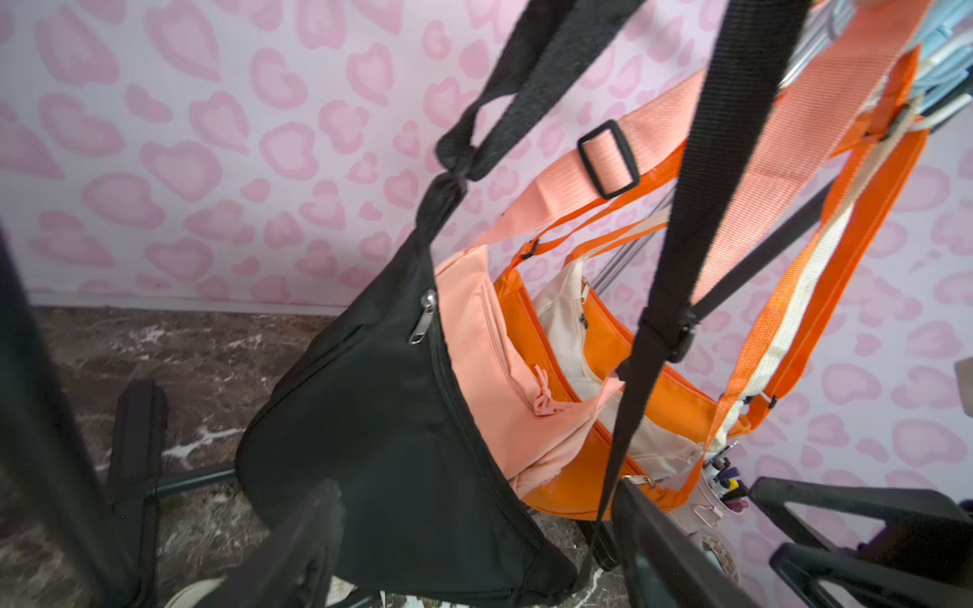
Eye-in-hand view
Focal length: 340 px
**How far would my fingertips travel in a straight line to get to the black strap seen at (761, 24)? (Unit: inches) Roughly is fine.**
7 inches in a straight line.

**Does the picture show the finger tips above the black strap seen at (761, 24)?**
No.

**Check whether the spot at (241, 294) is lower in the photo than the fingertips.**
No.

